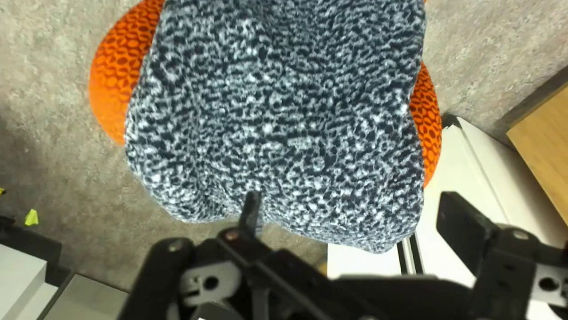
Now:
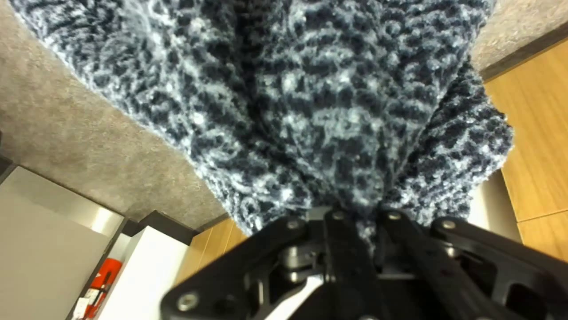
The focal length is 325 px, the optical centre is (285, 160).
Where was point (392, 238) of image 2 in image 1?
on the gripper
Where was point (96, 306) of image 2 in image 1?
out of view
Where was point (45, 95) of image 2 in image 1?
[101, 204]
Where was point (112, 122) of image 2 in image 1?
[160, 219]
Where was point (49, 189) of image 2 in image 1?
[103, 292]
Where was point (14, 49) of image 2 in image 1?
[75, 169]
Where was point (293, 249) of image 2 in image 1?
moved
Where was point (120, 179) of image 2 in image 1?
hidden
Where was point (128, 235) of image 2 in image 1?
out of view
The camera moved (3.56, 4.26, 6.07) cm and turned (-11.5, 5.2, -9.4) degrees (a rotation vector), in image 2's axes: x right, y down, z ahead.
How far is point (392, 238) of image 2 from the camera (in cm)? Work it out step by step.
In image 1: it moves with the camera, so can't triangulate
Estimated depth: about 11.2 cm
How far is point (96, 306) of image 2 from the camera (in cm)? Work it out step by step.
In image 1: out of view, so can't triangulate
Estimated depth: about 226.0 cm
